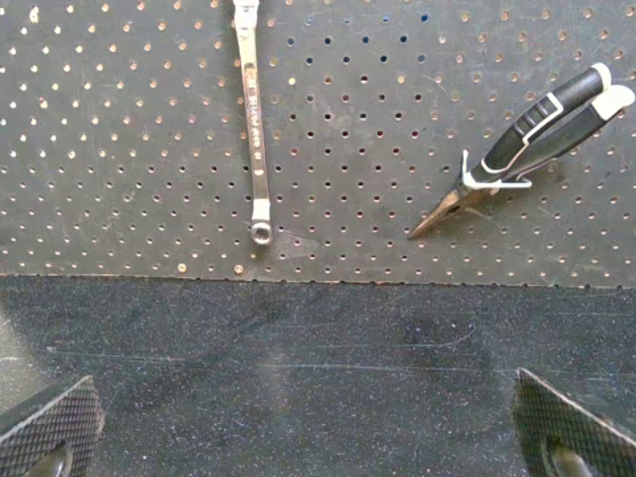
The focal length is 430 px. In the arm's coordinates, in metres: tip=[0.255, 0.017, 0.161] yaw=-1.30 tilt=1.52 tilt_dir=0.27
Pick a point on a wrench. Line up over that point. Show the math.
Wrench: at (256, 119)
Going straight down, the gripper lands: below the picture
Error right in the picture: about -0.045 m
Error up in the picture: about 0.253 m
Picture right, in the arm's axes = (cos(yaw), sin(yaw)) = (cos(-1.30), sin(-1.30)) = (0.267, -0.964)
Picture up, in the arm's axes = (-sin(yaw), cos(yaw)) = (0.964, 0.267)
Move = error right * picture right + error up * picture up = -0.045 * (0.267, -0.964) + 0.253 * (0.964, 0.267) = (0.232, 0.111) m
New position = tip + move = (0.255, 0.017) + (0.232, 0.111) = (0.487, 0.128) m
Distance to move = sqrt(0.232^2 + 0.111^2) = 0.257 m
Lined up before moving (within 0.02 m)? 0.257 >= 0.02, so no
